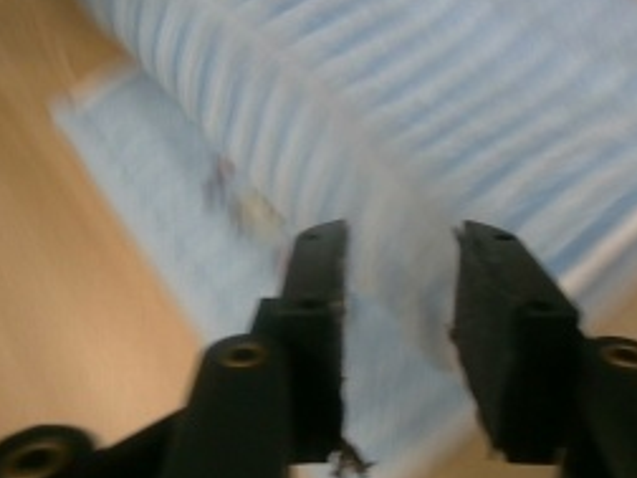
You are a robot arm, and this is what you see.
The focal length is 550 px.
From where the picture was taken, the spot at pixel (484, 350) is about 0.084 m away.
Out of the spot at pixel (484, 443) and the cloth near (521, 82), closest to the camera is the spot at pixel (484, 443).
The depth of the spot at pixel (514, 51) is 0.269 m.
